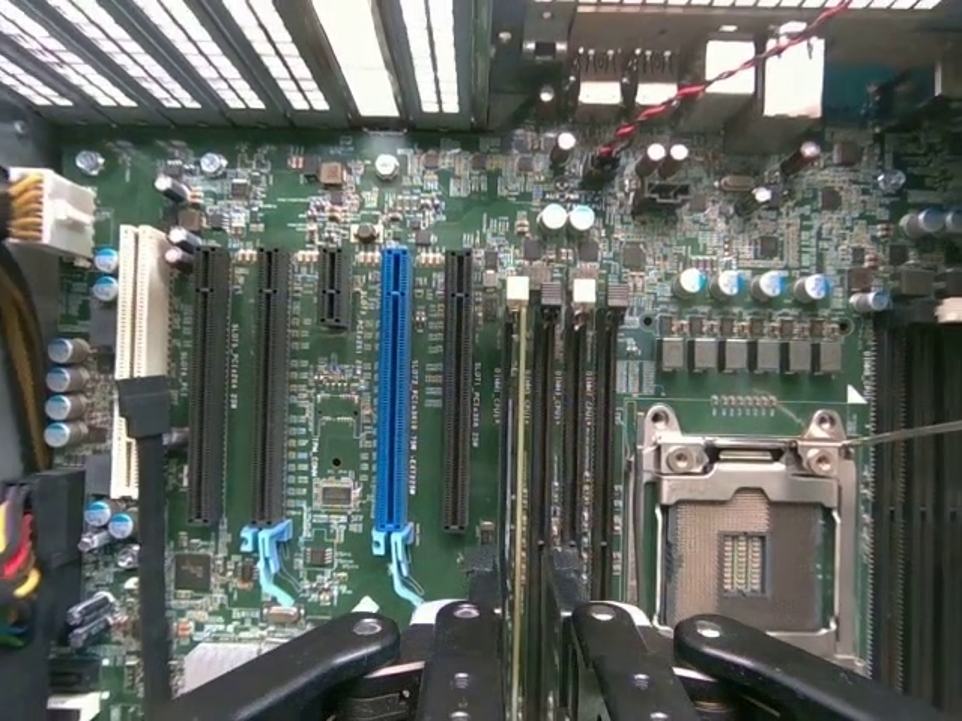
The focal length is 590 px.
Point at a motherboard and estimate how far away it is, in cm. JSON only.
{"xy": [436, 349], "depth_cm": 19.8}
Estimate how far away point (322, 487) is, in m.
0.197
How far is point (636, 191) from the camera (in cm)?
19.6
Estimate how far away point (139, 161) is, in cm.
19.9
